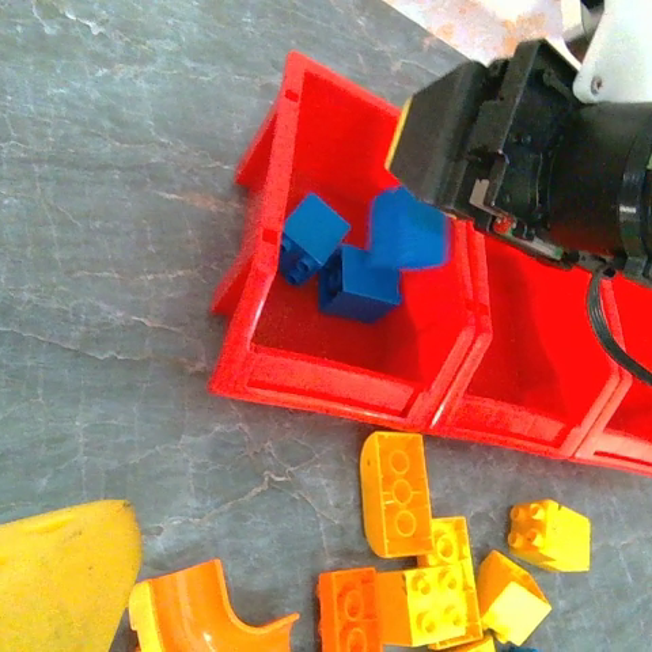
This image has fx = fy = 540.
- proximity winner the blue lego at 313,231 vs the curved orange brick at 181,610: the curved orange brick
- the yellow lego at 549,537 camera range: 0.319 metres
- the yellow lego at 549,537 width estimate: 0.051 metres
